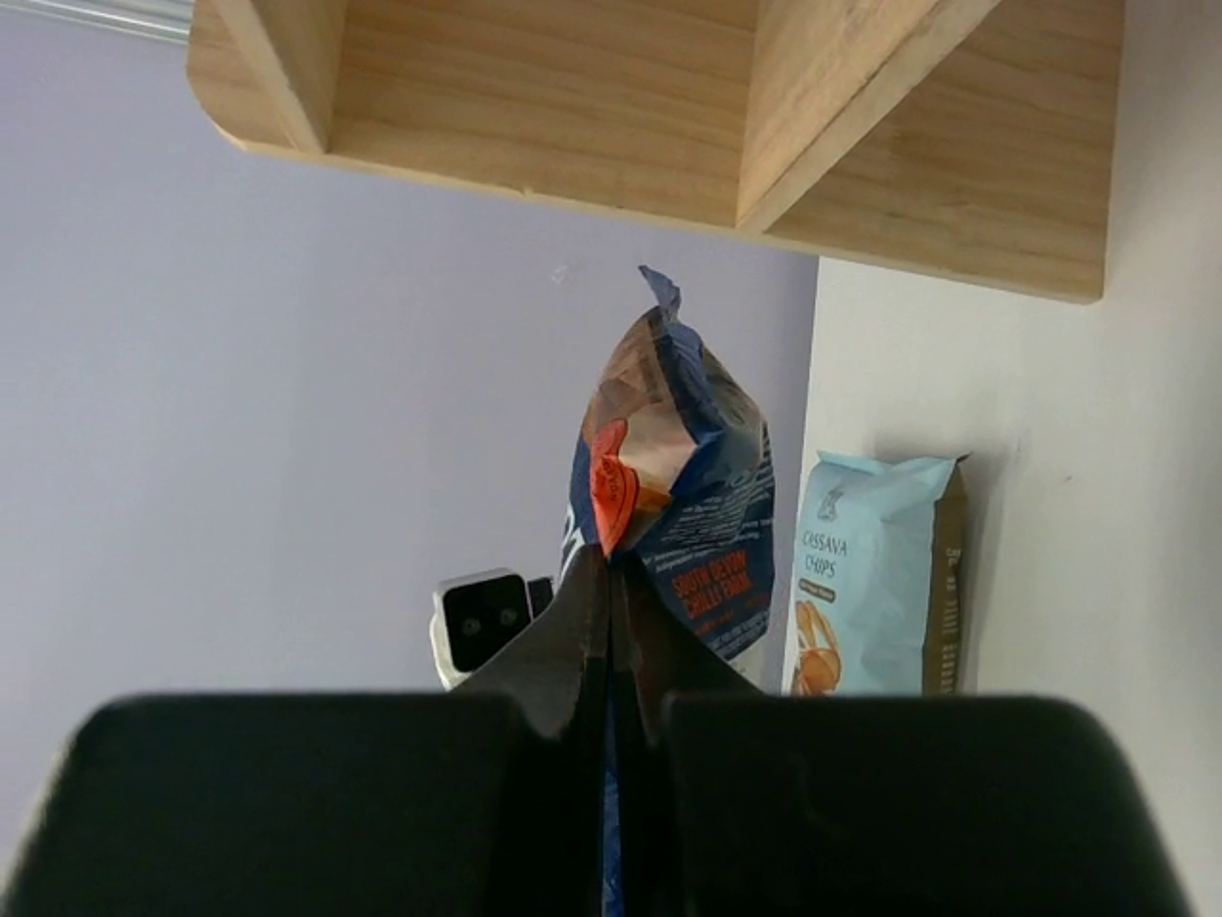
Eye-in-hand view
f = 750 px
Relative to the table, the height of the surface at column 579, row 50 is 11.9 inches.
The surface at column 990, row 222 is 2.8 inches above the table.
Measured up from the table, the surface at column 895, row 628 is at 2.2 inches.
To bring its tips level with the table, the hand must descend 11.5 inches.
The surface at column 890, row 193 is 5.2 inches above the table.
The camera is 12.4 inches above the table.
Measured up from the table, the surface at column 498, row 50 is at 13.4 inches.
